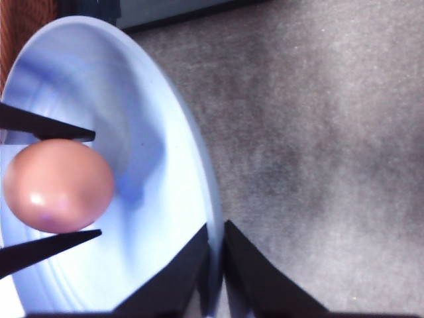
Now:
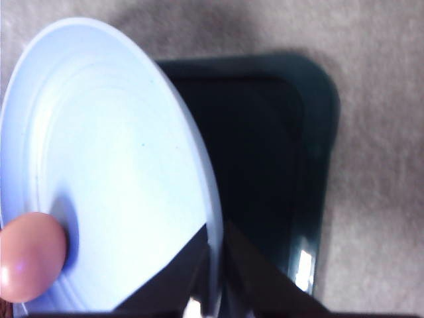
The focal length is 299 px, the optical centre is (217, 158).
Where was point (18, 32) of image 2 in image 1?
out of view
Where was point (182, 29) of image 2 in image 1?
out of view
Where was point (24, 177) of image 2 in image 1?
out of view
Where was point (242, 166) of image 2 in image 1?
out of view
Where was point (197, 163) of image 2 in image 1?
moved
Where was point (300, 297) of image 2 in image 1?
on the gripper
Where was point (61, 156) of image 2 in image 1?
out of view
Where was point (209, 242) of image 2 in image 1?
on the gripper
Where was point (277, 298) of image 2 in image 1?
on the gripper
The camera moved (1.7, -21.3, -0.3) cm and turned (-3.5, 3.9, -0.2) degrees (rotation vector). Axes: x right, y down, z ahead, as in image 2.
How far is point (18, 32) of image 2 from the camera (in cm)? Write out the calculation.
Match in image 1: out of view, so can't triangulate
Depth by eye ≈ 26.2 cm
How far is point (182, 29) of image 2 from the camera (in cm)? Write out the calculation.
Match in image 1: out of view, so can't triangulate
Depth by eye ≈ 16.7 cm
